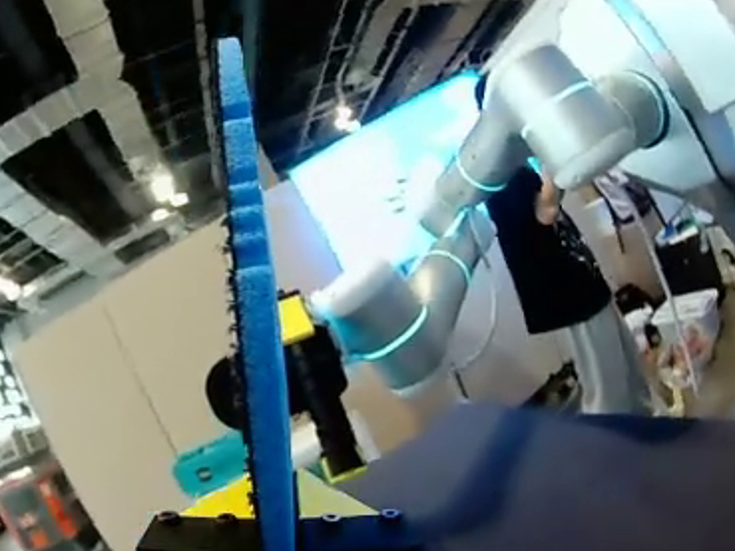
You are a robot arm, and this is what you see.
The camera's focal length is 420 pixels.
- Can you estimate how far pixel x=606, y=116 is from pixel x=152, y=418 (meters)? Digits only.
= 2.40
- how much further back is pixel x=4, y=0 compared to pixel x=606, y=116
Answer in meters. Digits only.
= 1.83
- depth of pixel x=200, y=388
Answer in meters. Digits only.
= 2.10
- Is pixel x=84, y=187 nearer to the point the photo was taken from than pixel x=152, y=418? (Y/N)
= N
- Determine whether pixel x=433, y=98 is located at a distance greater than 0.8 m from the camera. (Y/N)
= Y
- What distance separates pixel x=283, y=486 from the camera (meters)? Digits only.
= 0.07
